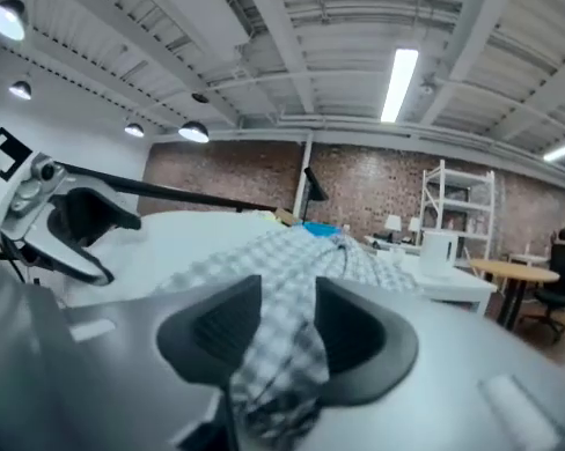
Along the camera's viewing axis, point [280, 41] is 4 feet out.
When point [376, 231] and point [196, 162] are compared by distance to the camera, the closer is point [376, 231].
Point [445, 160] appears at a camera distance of 7 feet.
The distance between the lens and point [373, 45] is 4 feet.
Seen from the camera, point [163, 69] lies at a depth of 6 feet.
